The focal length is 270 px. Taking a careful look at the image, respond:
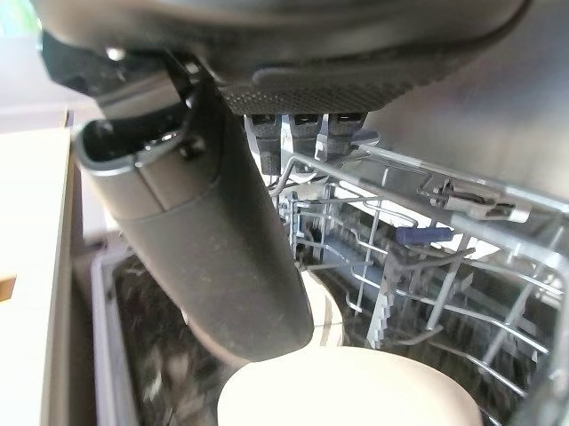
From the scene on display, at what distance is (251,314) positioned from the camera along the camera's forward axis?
0.084m

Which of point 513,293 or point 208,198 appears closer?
point 208,198

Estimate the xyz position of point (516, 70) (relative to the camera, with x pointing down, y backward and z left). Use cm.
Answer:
(-7.8, -13.7, -12.0)

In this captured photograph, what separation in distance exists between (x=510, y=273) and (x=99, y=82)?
0.211 metres

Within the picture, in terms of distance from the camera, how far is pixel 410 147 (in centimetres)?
18.3

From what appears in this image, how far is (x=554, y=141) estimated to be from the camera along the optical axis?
0.468 feet

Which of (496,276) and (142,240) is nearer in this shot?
(142,240)

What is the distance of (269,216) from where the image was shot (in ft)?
0.254

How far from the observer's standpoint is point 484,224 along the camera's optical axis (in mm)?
126

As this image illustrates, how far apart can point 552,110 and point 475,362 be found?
0.174m

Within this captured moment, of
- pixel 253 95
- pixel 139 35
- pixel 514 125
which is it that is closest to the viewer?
pixel 139 35

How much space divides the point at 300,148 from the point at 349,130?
30 millimetres

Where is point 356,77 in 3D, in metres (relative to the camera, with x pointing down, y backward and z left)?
(-0.032, -0.060, -0.016)

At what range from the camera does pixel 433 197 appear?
0.144m

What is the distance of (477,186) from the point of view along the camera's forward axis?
0.473 feet

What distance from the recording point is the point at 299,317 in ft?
0.325

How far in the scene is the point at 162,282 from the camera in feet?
0.250

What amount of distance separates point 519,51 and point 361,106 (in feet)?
0.407

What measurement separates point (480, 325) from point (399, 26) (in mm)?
212

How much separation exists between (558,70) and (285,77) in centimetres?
15.2

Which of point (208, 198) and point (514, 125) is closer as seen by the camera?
point (208, 198)

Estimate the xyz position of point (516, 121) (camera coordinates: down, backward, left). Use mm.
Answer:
(-56, -147, -128)

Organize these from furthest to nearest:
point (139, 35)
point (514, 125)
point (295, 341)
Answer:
point (514, 125) > point (295, 341) > point (139, 35)
